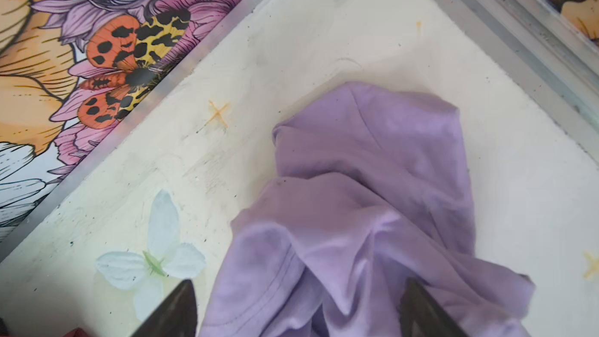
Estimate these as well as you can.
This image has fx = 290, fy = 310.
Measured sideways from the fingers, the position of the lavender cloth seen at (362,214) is 0.035 m right.
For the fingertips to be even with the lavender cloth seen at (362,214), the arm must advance 0.053 m.
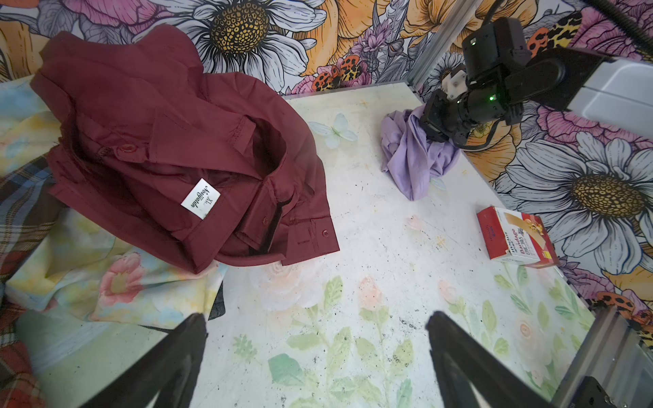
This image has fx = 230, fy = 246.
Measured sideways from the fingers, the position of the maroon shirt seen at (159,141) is 0.144 m left.
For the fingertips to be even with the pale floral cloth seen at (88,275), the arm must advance 0.098 m.
